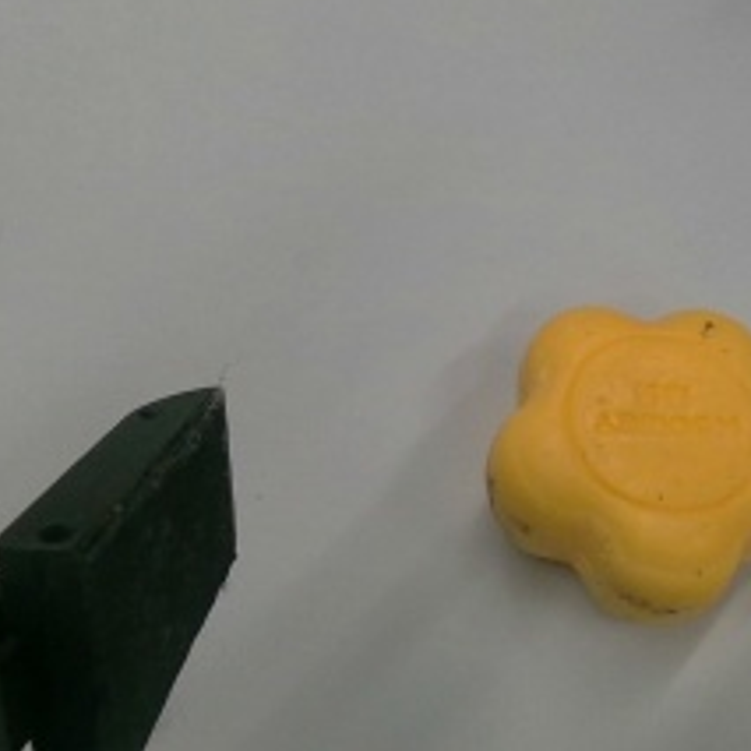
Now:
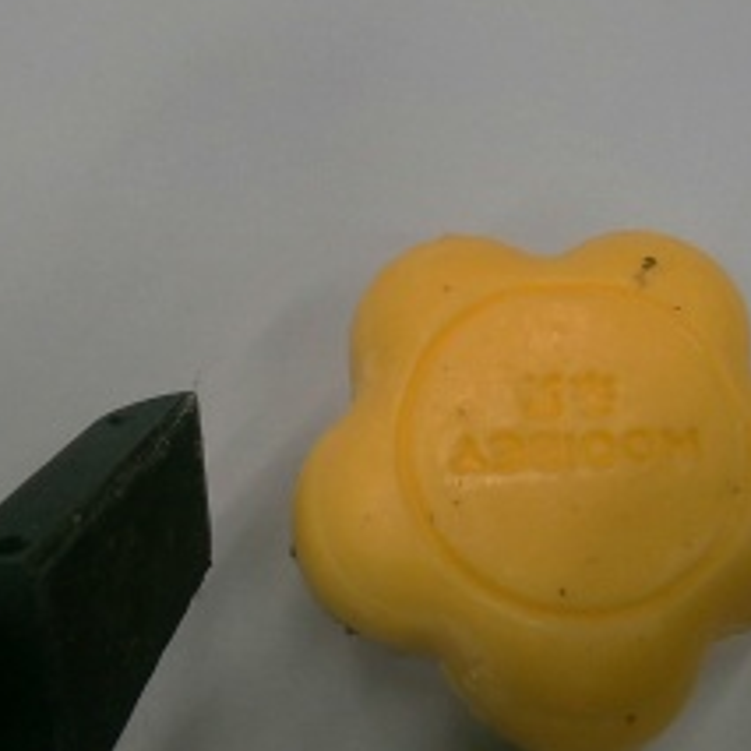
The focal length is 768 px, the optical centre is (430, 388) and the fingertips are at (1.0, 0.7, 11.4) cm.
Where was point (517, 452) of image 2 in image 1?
[633, 423]
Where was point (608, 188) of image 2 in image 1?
[677, 290]
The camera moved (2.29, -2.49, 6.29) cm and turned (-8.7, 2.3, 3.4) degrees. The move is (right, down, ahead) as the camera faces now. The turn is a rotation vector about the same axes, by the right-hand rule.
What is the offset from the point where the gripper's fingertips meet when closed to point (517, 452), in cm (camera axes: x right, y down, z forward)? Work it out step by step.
Match in image 1: (633, 423)
Lens distortion: small
With the camera's turn undone = (633, 423) rotated by (8.7, -2.3, -3.4) degrees = (600, 295)
Parallax in y = 295 - 452 = -157 px
Pixels from centre = 295 - 388 = -93 px
Depth = (focal length * move down - pixels from centre * move ahead) / parallax = (768 * (-2.49) - (-93) * 6.29) / (-157) = (-1912.32 - (-584.97)) / (-157) = -1327.35 / (-157) = 8.5 cm
Right of the camera = (x - centre x) * depth / focal length = (517 - 430) * 8.5 / 768 = 1.0 cm
Down from the camera = (y - centre y) * depth / focal length = (452 - 388) * 8.5 / 768 = 0.7 cm
From the fingertips = (right, down, depth) - fingertips = (1.0, 0.7, 8.5) - (1.0, 0.7, 11.4) = (0.0, 0.0, -2.9) cm
Would closing now pinch that exact spot? maybe
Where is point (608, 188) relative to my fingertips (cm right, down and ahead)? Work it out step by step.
Match in image 1: (677, 290)
Lens distortion: small
With the camera's turn undone = (677, 290) rotated by (8.7, -2.3, -3.4) degrees = (641, 156)
Parallax in x = 641 - 608 = 33 px
Pixels from centre = 641 - 430 = 211 px
Depth = (focal length * move right - pixels from centre * move ahead) / parallax = (768 * 2.29 - 211 * 6.29) / 33 = (1758.72 - 1327.19) / 33 = 431.53 / 33 = 13.1 cm
Right of the camera = (x - centre x) * depth / focal length = (608 - 430) * 13.1 / 768 = 3.0 cm
Down from the camera = (y - centre y) * depth / focal length = (188 - 388) * 13.1 / 768 = -3.4 cm
From the fingertips = (right, down, depth) - fingertips = (3.0, -3.4, 13.1) - (1.0, 0.7, 11.4) = (2.0, -4.1, 1.7) cm
Would closing now pinch that exact spot? no
